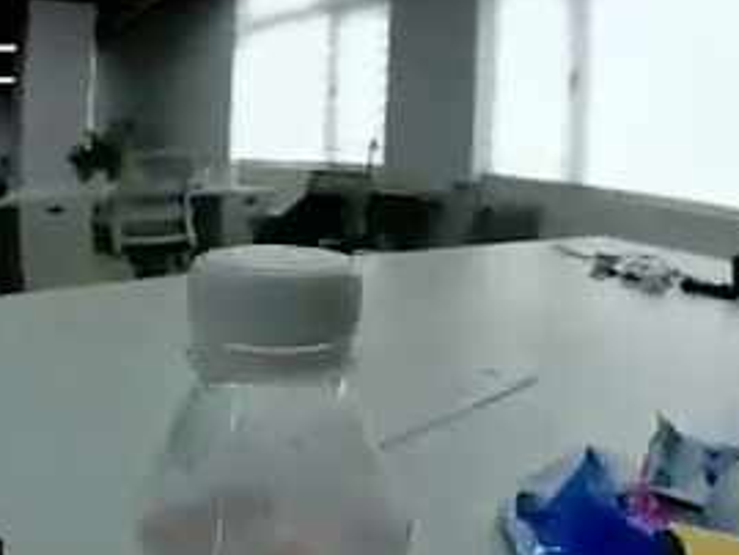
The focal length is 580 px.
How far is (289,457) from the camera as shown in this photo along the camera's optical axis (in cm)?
9.9

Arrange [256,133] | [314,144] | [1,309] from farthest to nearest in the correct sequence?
[256,133] > [314,144] > [1,309]

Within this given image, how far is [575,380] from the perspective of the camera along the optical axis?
0.552m

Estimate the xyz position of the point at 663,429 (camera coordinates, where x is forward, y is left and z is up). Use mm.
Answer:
(384, -221, -110)

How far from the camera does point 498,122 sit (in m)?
2.961

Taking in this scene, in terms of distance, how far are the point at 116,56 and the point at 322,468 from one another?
7102 mm

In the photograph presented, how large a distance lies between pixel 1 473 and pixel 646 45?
2770 mm

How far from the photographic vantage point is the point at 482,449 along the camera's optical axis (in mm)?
405

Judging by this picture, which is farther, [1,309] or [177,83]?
[177,83]

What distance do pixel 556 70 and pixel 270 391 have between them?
2942 millimetres

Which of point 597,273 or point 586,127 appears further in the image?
point 586,127

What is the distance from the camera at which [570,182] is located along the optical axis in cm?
269.3

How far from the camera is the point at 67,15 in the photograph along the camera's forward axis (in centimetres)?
473.6

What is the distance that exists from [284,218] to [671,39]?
203.3 centimetres

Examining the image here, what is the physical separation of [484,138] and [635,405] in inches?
105.88

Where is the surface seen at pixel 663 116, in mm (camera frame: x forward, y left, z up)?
(2300, -1323, 716)

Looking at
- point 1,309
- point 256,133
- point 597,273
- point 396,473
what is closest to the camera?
point 396,473

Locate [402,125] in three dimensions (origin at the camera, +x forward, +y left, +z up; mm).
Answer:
(3350, -204, 894)

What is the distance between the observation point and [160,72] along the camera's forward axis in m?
5.379

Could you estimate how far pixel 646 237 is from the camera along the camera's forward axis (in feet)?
7.816

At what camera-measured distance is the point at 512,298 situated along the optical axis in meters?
0.901

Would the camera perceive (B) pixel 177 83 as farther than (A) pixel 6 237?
Yes

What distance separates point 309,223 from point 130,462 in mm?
2471
